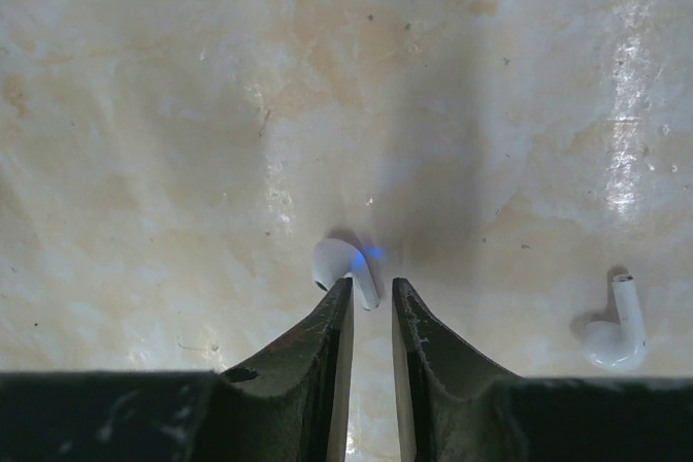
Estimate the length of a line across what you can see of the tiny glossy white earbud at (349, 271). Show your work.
Physical size ≈ 2.4 cm
Endpoints: (314, 255), (375, 284)
Apparent size = √((375 - 314)² + (284 - 255)²) = 68 px
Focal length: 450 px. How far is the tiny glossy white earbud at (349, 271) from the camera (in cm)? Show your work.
Depth = focal length · physical size / apparent size = 450 · 2.4 / 68 = 15.9 cm
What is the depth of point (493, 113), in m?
0.126
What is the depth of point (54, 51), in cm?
15.0
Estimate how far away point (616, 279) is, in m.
0.137
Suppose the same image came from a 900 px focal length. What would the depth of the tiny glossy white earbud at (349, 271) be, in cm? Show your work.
Depth = focal length · physical size / apparent size = 900 · 2.4 / 68 = 31.8 cm
